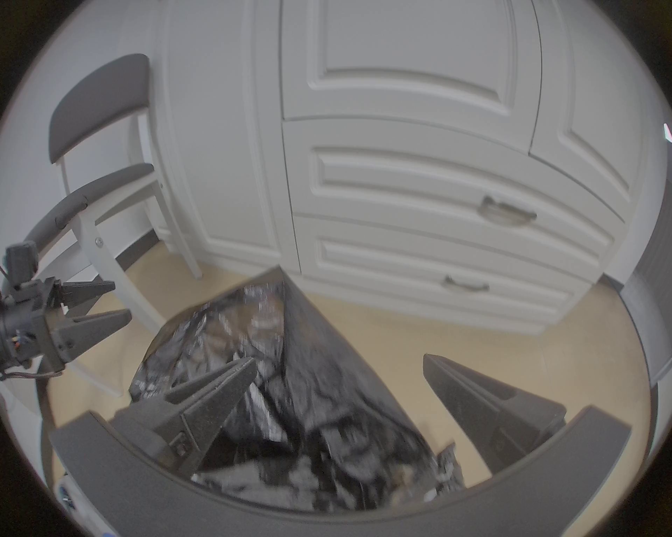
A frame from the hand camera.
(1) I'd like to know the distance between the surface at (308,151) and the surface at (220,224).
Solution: 34.7 centimeters
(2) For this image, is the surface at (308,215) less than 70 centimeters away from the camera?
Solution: yes
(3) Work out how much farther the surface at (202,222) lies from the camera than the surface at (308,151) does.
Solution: 20.1 centimeters
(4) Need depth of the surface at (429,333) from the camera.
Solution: 43.7 centimeters
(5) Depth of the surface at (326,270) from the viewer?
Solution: 45.0 centimeters
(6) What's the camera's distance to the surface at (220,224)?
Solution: 45.7 centimeters
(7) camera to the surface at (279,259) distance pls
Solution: 47.5 centimeters
